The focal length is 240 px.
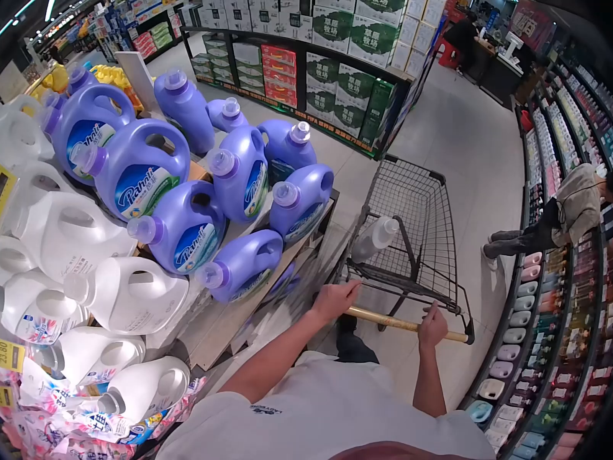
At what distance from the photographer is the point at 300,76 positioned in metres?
1.643

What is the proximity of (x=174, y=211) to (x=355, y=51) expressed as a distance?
1.463m

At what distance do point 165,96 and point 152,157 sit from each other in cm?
18.5

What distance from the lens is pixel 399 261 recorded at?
1228 mm

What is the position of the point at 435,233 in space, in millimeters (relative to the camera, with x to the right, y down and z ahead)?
(666, 18, 1094)

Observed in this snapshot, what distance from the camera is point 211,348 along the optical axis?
2.054 feet

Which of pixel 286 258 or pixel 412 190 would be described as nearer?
pixel 286 258

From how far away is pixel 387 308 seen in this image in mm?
1548

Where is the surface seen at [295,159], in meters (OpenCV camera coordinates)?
(-0.031, -0.200, 0.649)

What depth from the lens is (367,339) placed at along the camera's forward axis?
4.904 ft

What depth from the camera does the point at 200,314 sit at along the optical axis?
0.668m

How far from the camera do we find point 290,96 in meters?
1.878

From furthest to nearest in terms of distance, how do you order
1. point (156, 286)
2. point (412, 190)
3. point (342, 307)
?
point (412, 190) → point (342, 307) → point (156, 286)

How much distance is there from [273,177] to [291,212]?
10.25 inches

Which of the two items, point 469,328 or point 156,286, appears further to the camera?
point 469,328

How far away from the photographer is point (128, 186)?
36.8 cm

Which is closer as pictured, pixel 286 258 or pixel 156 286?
pixel 156 286

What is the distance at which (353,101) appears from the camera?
1550 mm

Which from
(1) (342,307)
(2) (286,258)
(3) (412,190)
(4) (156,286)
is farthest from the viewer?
(3) (412,190)

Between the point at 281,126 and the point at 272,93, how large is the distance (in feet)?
5.623

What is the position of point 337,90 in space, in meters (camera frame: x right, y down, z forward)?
(0.249, -1.062, 1.566)

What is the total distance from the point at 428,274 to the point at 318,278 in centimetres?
77.1

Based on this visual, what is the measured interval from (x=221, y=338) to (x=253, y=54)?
210.0 centimetres
